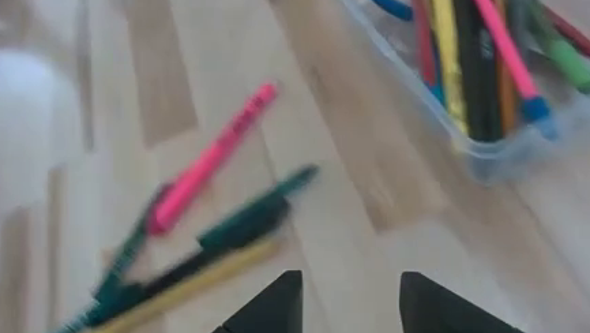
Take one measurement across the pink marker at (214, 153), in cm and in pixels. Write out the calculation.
True size: about 13.9 cm
Edges: (151, 232), (271, 83)
Size in the image = sqrt((271 - 151)^2 + (232 - 83)^2) = 191 px
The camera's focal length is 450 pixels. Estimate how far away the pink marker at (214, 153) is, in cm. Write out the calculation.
Distance = focal length * true size / size in the image = 450 * 13.9 / 191 = 32.7 cm
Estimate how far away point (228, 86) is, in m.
0.350
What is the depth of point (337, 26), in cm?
34.9
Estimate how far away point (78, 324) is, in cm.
28.2
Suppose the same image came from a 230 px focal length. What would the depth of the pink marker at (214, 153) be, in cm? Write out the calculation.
Distance = focal length * true size / size in the image = 230 * 13.9 / 191 = 16.7 cm
